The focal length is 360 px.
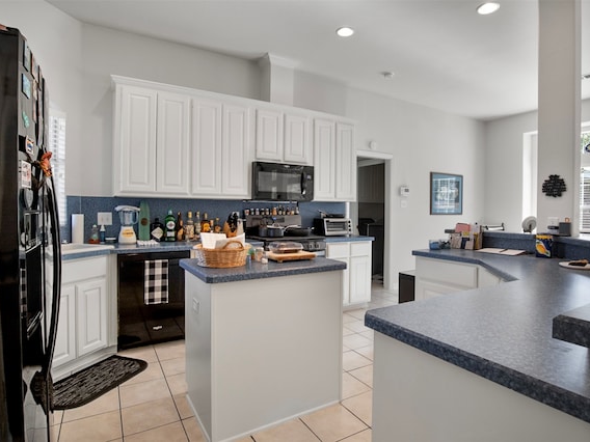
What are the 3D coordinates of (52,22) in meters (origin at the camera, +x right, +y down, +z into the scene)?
(-2.15, -1.77, 3.28)

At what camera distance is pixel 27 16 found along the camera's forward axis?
3.03 meters

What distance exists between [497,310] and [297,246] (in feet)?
4.48

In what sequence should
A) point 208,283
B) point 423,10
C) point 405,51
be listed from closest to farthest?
point 208,283 < point 423,10 < point 405,51

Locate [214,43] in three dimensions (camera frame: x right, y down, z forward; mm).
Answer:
(-885, -1969, 4009)

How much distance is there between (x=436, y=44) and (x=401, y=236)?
9.48 ft

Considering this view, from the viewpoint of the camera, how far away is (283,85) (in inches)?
175

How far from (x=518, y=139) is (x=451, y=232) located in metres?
4.61

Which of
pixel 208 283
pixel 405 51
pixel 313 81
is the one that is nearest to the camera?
pixel 208 283

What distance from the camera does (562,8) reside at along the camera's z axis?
8.56 feet

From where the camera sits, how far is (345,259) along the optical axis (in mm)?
4400

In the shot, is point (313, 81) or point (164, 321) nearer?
point (164, 321)

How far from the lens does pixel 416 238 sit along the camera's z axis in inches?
234

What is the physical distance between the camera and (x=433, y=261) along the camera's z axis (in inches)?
107

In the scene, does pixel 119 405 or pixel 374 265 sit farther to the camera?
pixel 374 265

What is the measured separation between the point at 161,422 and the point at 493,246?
2800 millimetres

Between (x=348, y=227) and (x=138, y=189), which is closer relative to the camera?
(x=138, y=189)

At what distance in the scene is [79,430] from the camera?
6.88 feet

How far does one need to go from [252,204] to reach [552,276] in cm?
326

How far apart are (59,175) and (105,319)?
4.55 ft

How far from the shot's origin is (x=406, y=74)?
4727 millimetres

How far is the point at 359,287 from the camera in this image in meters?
4.52

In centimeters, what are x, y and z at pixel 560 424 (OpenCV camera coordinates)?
(51, 39, 67)
